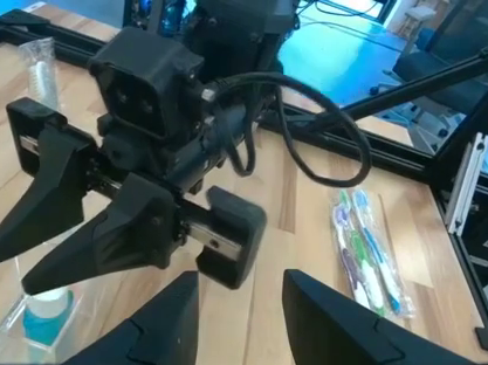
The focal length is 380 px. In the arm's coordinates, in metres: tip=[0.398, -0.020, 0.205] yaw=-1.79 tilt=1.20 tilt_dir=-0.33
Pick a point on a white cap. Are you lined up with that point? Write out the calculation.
White cap: pixel (46, 304)
Where the gripper would land, going straight down: below the picture
Offset right in the picture ≈ -0.077 m
Offset up in the picture ≈ 0.057 m
Picture right, in the arm's axes = (cos(yaw), sin(yaw)) = (cos(-1.79), sin(-1.79)) = (-0.217, -0.976)
Picture up, in the arm's axes = (-sin(yaw), cos(yaw)) = (0.976, -0.217)
Move = offset right × picture right + offset up × picture up = -0.077 × (-0.217, -0.976) + 0.057 × (0.976, -0.217) = (0.072, 0.063) m
Target = tip + move = (0.398, -0.020) + (0.072, 0.063) = (0.470, 0.043) m
Distance to move = √(0.072² + 0.063²) = 0.096 m
Lined up (within 0.02 m)? 0.096 ≥ 0.02, so no
